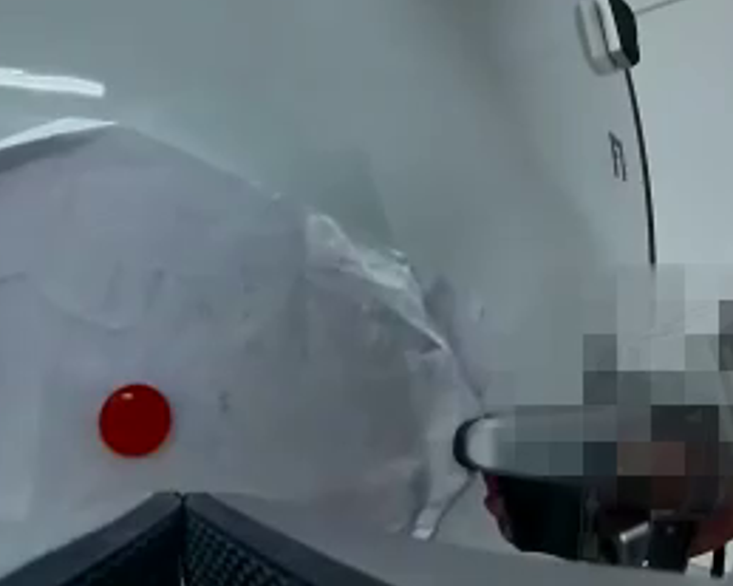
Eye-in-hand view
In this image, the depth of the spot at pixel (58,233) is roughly 0.129 m.
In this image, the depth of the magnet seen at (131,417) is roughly 0.153 m.
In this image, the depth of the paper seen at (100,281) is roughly 0.144 m.
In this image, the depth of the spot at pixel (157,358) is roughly 0.161 m.
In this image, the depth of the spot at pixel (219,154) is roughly 0.185 m.
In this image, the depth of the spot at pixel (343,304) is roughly 0.211 m.
